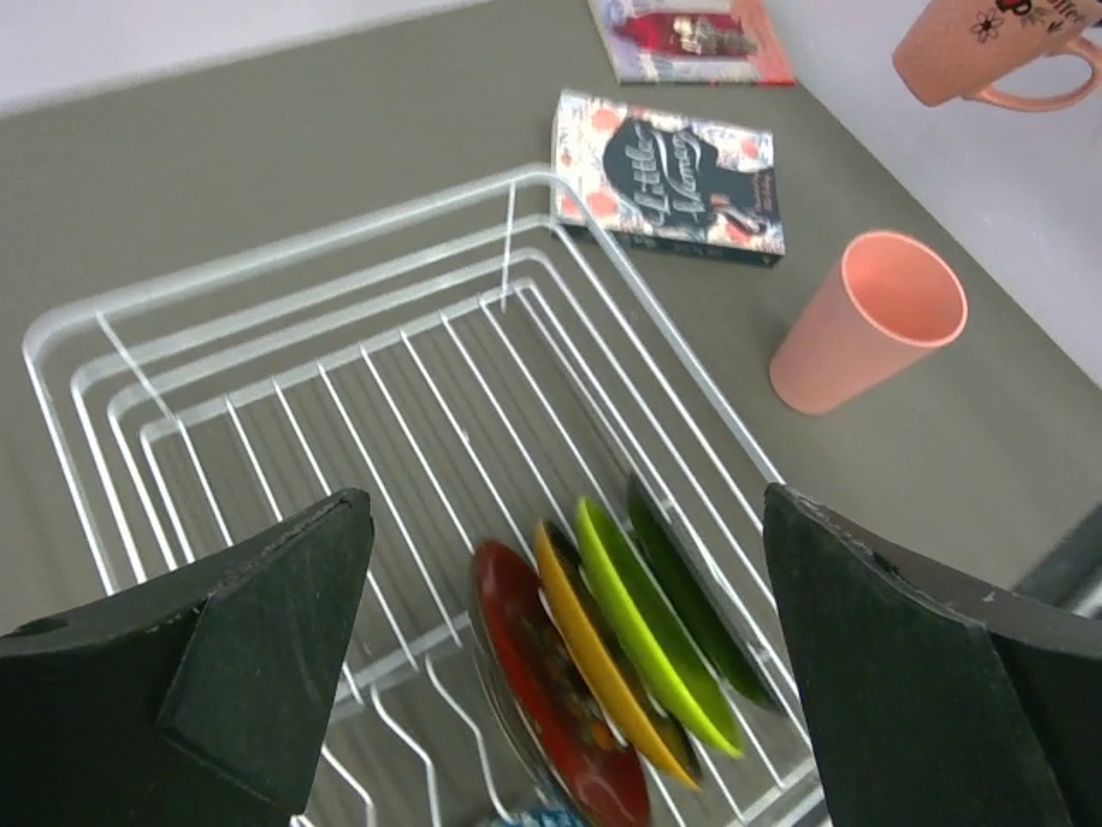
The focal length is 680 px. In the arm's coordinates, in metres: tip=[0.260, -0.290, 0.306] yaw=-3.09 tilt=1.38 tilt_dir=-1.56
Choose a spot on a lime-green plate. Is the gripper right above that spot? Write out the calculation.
Lime-green plate: pixel (648, 629)
Spot straight below the gripper: (495, 635)
Gap right in the image ≈ 0.066 m
Gap up in the image ≈ 0.004 m
Image right, in the arm's axes = (cos(yaw), sin(yaw)) = (cos(-3.09), sin(-3.09)) = (-0.999, -0.052)
Image up, in the arm's axes = (-sin(yaw), cos(yaw)) = (0.052, -0.999)
Move = gap right × image right + gap up × image up = 0.066 × (-0.999, -0.052) + 0.004 × (0.052, -0.999) = (-0.066, -0.007) m
Target = tip + move = (0.260, -0.290) + (-0.066, -0.007) = (0.194, -0.297) m
Length of the move = √((-0.066)² + (-0.007)²) = 0.066 m
Lined up (within 0.02 m)? 0.066 ≥ 0.02, so no
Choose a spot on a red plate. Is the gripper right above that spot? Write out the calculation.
Red plate: pixel (598, 771)
Spot straight below the gripper: (495, 635)
Gap right in the image ≈ 0.055 m
Gap up in the image ≈ -0.051 m
Image right, in the arm's axes = (cos(yaw), sin(yaw)) = (cos(-3.09), sin(-3.09)) = (-0.999, -0.052)
Image up, in the arm's axes = (-sin(yaw), cos(yaw)) = (0.052, -0.999)
Move = gap right × image right + gap up × image up = 0.055 × (-0.999, -0.052) + (-0.051) × (0.052, -0.999) = (-0.058, 0.048) m
Target = tip + move = (0.260, -0.290) + (-0.058, 0.048) = (0.202, -0.242) m
Length of the move = √((-0.058)² + 0.048²) = 0.075 m
Lined up (within 0.02 m)? 0.075 ≥ 0.02, so no
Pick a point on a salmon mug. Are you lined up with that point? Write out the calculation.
Salmon mug: pixel (961, 43)
Spot straight below the gripper: (495, 635)
Gap right in the image ≈ 0.222 m
Gap up in the image ≈ 0.293 m
Image right, in the arm's axes = (cos(yaw), sin(yaw)) = (cos(-3.09), sin(-3.09)) = (-0.999, -0.052)
Image up, in the arm's axes = (-sin(yaw), cos(yaw)) = (0.052, -0.999)
Move = gap right × image right + gap up × image up = 0.222 × (-0.999, -0.052) + 0.293 × (0.052, -0.999) = (-0.207, -0.304) m
Target = tip + move = (0.260, -0.290) + (-0.207, -0.304) = (0.053, -0.594) m
Length of the move = √((-0.207)² + (-0.304)²) = 0.368 m
Lined up (within 0.02 m)? 0.368 ≥ 0.02, so no
